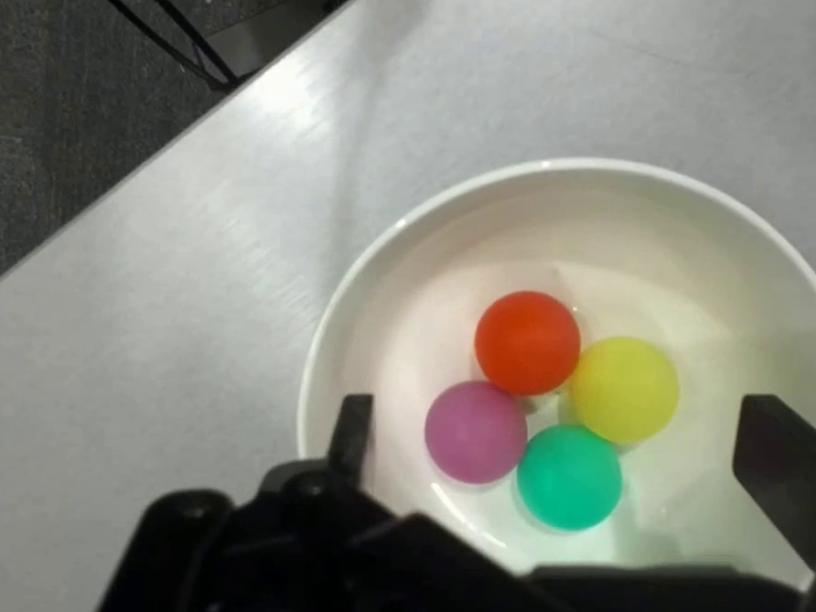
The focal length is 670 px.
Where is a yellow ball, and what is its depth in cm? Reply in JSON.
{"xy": [624, 390], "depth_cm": 23.9}
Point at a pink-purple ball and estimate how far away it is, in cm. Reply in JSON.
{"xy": [477, 433], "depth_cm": 24.4}
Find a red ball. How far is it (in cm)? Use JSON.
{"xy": [526, 344], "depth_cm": 24.0}
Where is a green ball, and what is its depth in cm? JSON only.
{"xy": [570, 476], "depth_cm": 23.7}
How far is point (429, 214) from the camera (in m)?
0.213
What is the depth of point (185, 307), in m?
0.297
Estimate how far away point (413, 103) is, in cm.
27.3
